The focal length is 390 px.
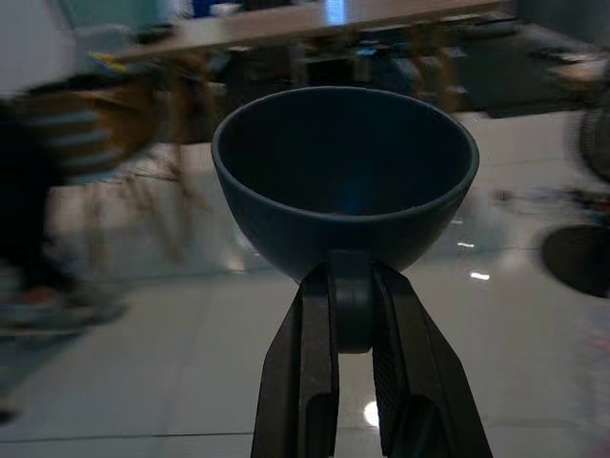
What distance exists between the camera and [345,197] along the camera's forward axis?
173 mm

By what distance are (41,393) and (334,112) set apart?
46.40 inches

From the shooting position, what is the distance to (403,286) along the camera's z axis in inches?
3.51

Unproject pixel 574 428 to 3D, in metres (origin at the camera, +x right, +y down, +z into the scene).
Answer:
(0.541, 0.399, 0.782)

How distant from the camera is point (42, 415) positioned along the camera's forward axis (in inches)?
37.37

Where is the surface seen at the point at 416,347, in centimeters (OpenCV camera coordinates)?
(2.1, 2.2, 7.3)

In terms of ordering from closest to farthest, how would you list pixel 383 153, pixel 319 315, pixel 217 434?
pixel 319 315
pixel 383 153
pixel 217 434

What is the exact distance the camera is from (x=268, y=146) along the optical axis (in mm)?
153

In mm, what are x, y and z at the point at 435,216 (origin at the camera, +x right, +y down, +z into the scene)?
(35, -3, 105)

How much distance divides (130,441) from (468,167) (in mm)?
1007

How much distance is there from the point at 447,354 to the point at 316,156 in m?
0.111

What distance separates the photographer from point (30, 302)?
1.024m

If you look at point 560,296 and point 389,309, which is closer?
point 389,309

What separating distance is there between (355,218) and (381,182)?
0.076m

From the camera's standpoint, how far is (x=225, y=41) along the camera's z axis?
99.2 centimetres

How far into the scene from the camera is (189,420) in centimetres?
88.9

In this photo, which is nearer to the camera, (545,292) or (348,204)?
(348,204)

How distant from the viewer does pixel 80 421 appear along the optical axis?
3.036 ft

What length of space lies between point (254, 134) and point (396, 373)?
0.338ft

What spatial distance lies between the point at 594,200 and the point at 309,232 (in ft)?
5.027

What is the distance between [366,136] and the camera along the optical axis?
0.159 meters

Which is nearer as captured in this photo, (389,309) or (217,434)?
(389,309)

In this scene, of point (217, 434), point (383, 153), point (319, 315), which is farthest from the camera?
point (217, 434)
